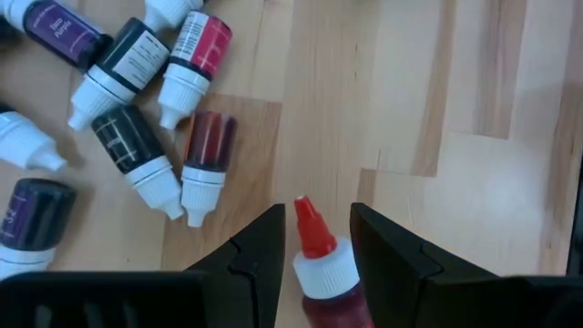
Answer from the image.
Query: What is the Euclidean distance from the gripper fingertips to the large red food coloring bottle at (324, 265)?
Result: 2.2 cm
